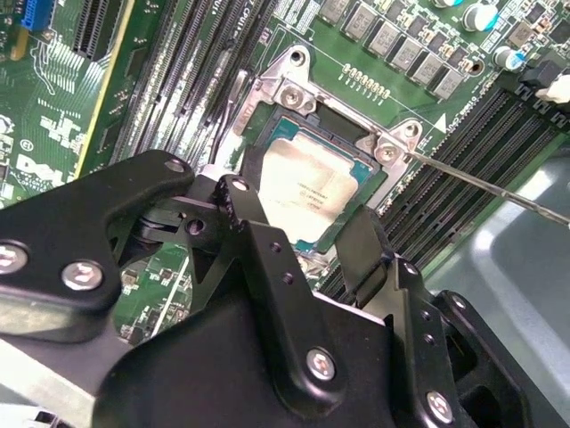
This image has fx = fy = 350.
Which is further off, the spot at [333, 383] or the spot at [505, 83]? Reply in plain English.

That's the spot at [505, 83].

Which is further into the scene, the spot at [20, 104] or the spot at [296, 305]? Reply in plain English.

Looks like the spot at [20, 104].

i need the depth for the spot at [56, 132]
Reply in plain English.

14.9 cm from the camera.

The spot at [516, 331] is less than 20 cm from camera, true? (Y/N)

Y

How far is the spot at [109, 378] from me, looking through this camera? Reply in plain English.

Somewhere near 5.5 cm.

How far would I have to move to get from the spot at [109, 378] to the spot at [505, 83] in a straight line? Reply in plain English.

I'd say 15.8 cm.

